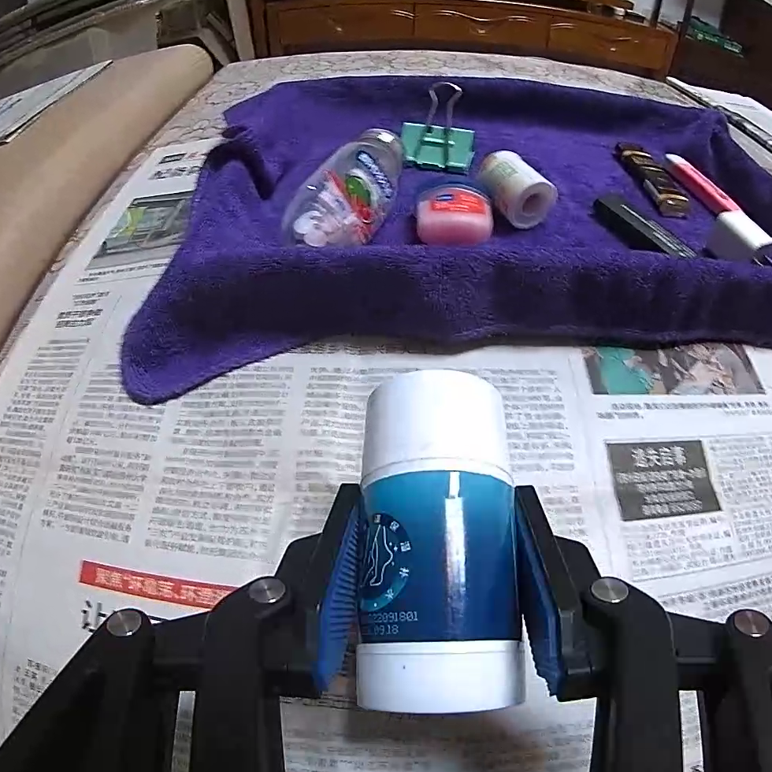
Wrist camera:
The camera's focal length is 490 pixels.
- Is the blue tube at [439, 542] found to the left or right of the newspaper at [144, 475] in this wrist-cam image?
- Right
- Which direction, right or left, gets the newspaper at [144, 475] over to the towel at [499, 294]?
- Right
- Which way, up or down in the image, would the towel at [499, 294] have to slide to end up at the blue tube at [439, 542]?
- Down
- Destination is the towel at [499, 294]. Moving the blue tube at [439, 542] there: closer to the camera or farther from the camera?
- Farther
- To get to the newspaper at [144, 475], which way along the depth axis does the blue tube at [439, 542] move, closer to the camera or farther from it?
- Farther
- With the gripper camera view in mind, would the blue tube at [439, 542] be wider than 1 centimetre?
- Yep
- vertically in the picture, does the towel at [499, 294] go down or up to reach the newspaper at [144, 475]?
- Down
